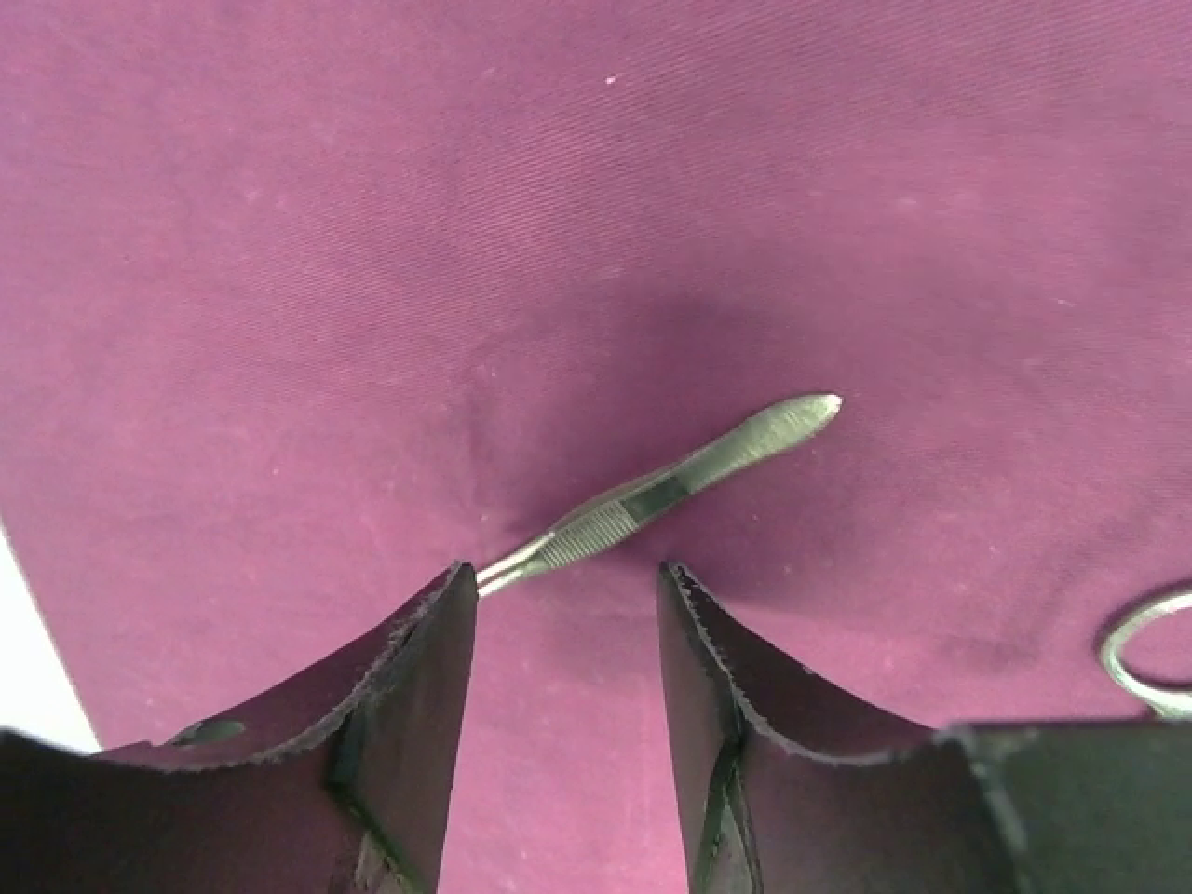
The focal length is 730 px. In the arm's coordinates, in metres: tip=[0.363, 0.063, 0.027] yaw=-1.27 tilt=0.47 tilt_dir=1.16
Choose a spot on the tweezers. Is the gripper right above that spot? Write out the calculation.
Tweezers: pixel (623, 511)
Where the gripper would land: (581, 552)
Gap right in the picture ≈ 0.008 m
Gap up in the picture ≈ 0.013 m
Picture right, in the arm's axes = (cos(yaw), sin(yaw)) = (cos(-1.27), sin(-1.27)) = (0.296, -0.955)
Picture up, in the arm's axes = (-sin(yaw), cos(yaw)) = (0.955, 0.296)
Move = gap right * picture right + gap up * picture up = 0.008 * (0.296, -0.955) + 0.013 * (0.955, 0.296) = (0.015, -0.004) m
Target = tip + move = (0.363, 0.063) + (0.015, -0.004) = (0.378, 0.059) m
Length of the move = sqrt(0.015^2 + (-0.004)^2) = 0.016 m
Lined up (within 0.02 m)? 0.016 < 0.02, so yes
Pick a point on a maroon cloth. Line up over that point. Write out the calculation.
Maroon cloth: pixel (375, 278)
Where the gripper would land: (581, 552)
Gap right in the picture ≈ -0.043 m
Gap up in the picture ≈ 0.054 m
Picture right, in the arm's axes = (cos(yaw), sin(yaw)) = (cos(-1.27), sin(-1.27)) = (0.296, -0.955)
Picture up, in the arm's axes = (-sin(yaw), cos(yaw)) = (0.955, 0.296)
Move = gap right * picture right + gap up * picture up = -0.043 * (0.296, -0.955) + 0.054 * (0.955, 0.296) = (0.039, 0.057) m
Target = tip + move = (0.363, 0.063) + (0.039, 0.057) = (0.402, 0.120) m
Length of the move = sqrt(0.039^2 + 0.057^2) = 0.069 m
Lined up before moving (within 0.02 m)? 0.069 >= 0.02, so no
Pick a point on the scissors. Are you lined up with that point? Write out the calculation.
Scissors: pixel (1161, 697)
Where the gripper would land: (581, 552)
Gap right in the picture ≈ 0.108 m
Gap up in the picture ≈ -0.003 m
Picture right, in the arm's axes = (cos(yaw), sin(yaw)) = (cos(-1.27), sin(-1.27)) = (0.296, -0.955)
Picture up, in the arm's axes = (-sin(yaw), cos(yaw)) = (0.955, 0.296)
Move = gap right * picture right + gap up * picture up = 0.108 * (0.296, -0.955) + (-0.003) * (0.955, 0.296) = (0.029, -0.104) m
Target = tip + move = (0.363, 0.063) + (0.029, -0.104) = (0.392, -0.041) m
Length of the move = sqrt(0.029^2 + (-0.104)^2) = 0.108 m
Lined up (within 0.02 m)? 0.108 >= 0.02, so no
